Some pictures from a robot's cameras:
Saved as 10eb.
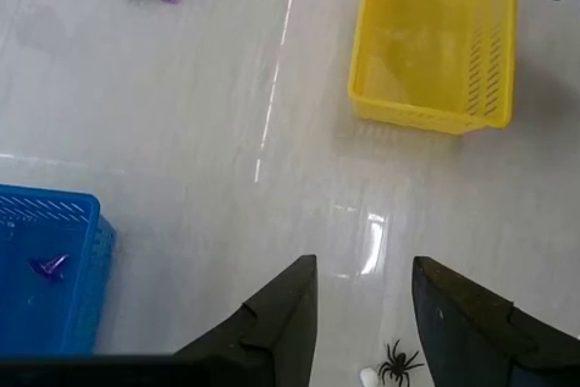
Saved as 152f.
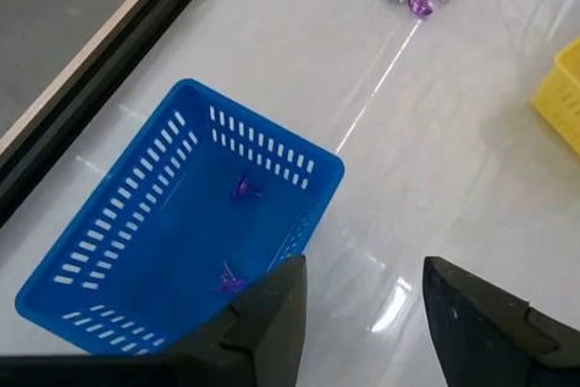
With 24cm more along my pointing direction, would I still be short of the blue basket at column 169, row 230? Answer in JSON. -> {"answer": false}
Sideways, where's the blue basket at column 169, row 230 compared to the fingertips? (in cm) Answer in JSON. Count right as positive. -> {"right_cm": -11.9}
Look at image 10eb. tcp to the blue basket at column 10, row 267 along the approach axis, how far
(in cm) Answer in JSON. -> {"answer_cm": 14.2}
